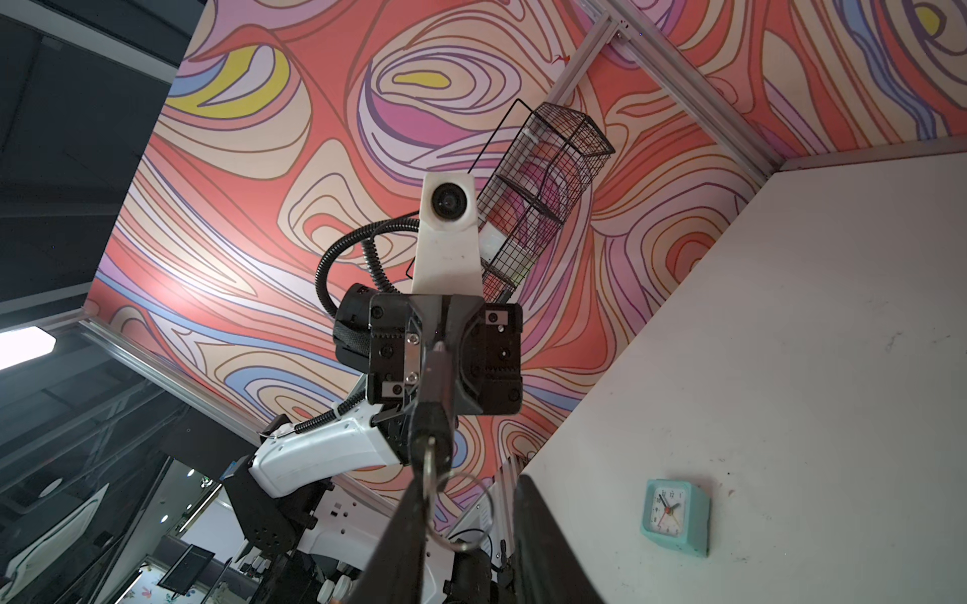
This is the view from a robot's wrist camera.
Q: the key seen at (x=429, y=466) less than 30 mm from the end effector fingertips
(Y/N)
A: Y
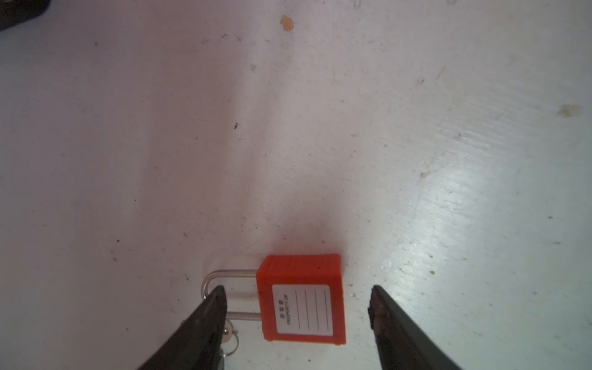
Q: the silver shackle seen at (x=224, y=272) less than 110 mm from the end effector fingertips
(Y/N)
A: Y
